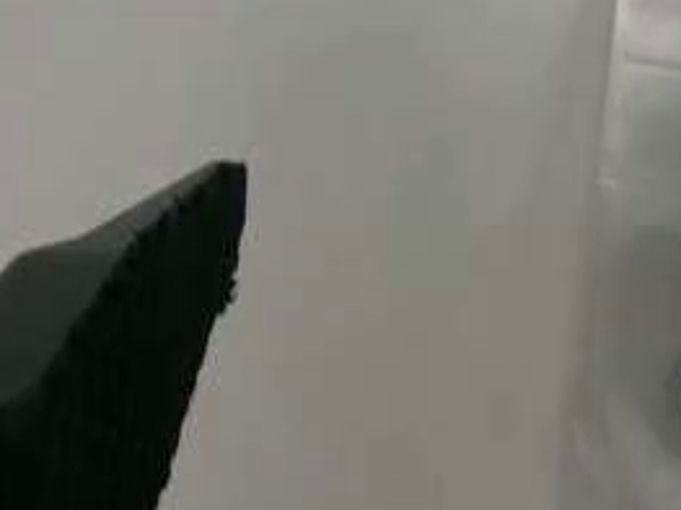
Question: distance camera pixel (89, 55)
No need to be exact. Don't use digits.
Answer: Forty-six centimetres

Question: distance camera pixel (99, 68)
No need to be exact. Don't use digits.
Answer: Forty-six centimetres

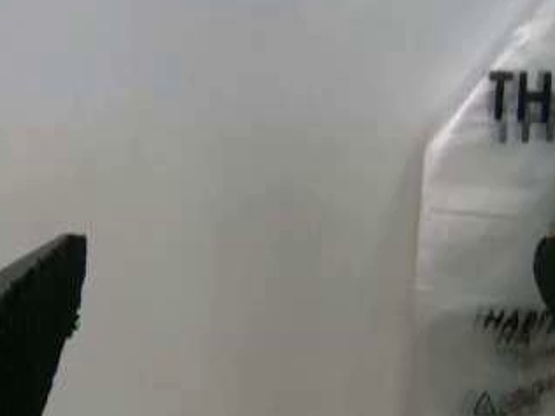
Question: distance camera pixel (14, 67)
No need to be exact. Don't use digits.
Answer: Fifty centimetres

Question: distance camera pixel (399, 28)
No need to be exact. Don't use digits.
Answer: Forty-seven centimetres

